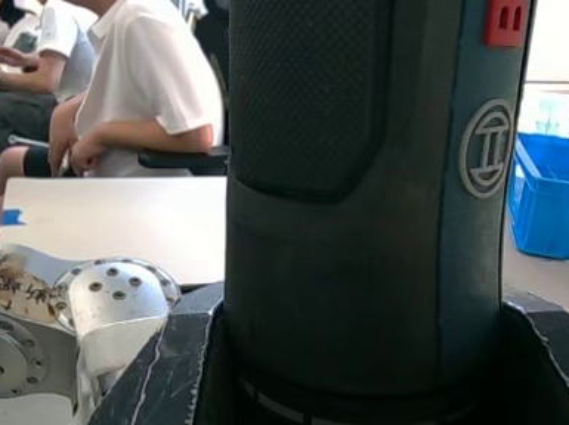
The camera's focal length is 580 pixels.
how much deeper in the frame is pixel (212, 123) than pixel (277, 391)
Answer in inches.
45.7 in

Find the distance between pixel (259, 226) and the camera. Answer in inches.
2.7 in

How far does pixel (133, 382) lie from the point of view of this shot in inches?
2.6 in

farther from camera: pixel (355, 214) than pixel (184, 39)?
nope

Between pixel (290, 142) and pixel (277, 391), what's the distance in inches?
1.3 in

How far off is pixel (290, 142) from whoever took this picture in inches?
2.6 in

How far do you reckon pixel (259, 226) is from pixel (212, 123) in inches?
46.8 in

